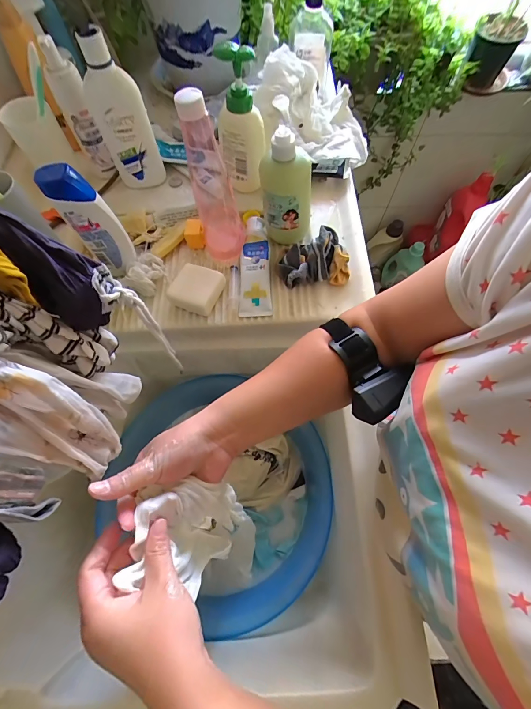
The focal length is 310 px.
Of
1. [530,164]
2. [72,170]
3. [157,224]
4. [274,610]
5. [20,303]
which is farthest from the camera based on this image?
[530,164]

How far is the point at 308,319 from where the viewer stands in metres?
0.452

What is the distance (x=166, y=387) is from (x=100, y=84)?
1.489 ft

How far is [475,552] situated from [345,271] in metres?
0.364

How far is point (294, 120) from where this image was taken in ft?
1.659

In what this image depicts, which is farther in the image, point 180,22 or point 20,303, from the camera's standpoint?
point 180,22

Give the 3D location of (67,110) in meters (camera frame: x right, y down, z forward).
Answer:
(-0.288, -0.355, 0.454)

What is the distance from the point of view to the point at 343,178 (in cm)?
53.3

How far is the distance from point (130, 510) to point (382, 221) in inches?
66.28

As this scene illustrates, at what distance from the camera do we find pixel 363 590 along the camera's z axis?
397 millimetres

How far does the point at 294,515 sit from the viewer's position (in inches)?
21.18

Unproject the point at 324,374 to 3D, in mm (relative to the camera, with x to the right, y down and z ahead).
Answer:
(57, 19, 301)

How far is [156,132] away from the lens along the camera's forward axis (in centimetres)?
56.4

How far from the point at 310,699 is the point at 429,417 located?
1.121 ft

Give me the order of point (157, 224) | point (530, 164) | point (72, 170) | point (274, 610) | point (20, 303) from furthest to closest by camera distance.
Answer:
point (530, 164) → point (157, 224) → point (274, 610) → point (72, 170) → point (20, 303)

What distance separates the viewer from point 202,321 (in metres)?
0.456

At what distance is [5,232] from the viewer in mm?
198

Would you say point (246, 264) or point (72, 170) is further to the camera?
point (246, 264)

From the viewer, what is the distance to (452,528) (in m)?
0.212

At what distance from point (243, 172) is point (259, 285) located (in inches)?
7.64

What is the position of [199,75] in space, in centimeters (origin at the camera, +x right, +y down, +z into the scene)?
(-13.4, -56.8, 63.6)

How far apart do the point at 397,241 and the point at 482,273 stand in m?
1.504

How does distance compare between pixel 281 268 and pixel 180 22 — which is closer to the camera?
pixel 281 268
